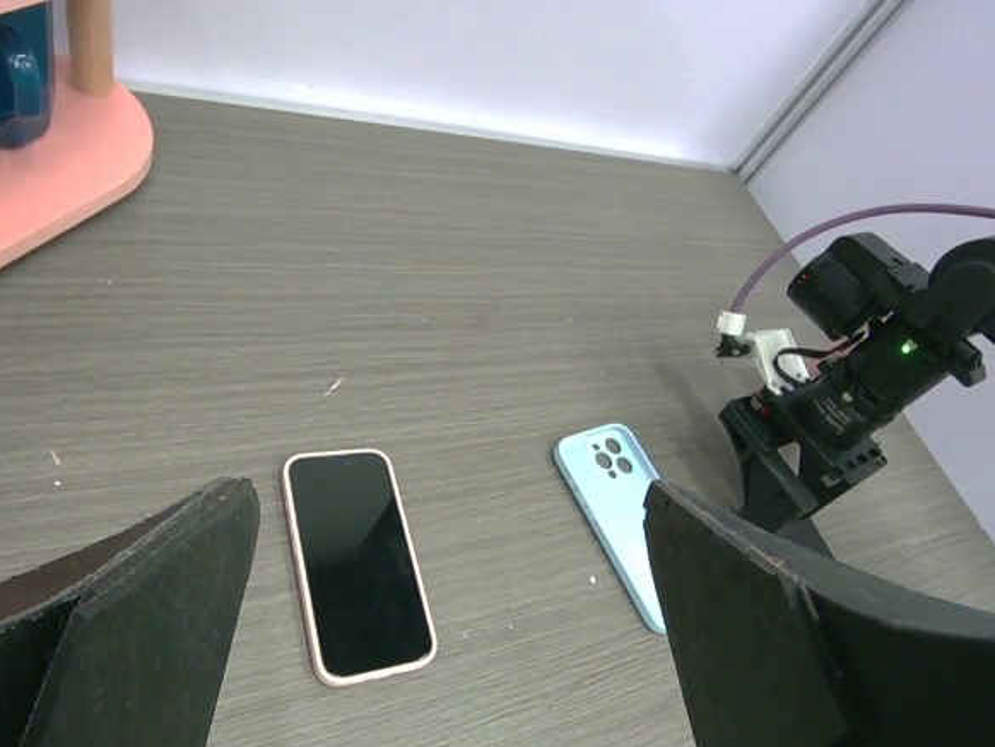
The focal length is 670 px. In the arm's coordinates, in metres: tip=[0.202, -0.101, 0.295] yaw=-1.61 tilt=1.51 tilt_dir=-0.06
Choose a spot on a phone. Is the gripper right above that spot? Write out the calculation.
Phone: at (363, 594)
Where the gripper would land: (270, 734)
Gap right in the picture ≈ 0.042 m
Gap up in the picture ≈ 0.081 m
Picture right, in the arm's axes = (cos(yaw), sin(yaw)) = (cos(-1.61), sin(-1.61)) = (-0.039, -0.999)
Picture up, in the arm's axes = (-sin(yaw), cos(yaw)) = (0.999, -0.039)
Move = gap right × picture right + gap up × picture up = 0.042 × (-0.039, -0.999) + 0.081 × (0.999, -0.039) = (0.079, -0.045) m
New position = tip + move = (0.202, -0.101) + (0.079, -0.045) = (0.281, -0.146) m
Distance to move = √(0.079² + (-0.045)²) = 0.091 m
Lined up (within 0.02 m)? 0.091 ≥ 0.02, so no
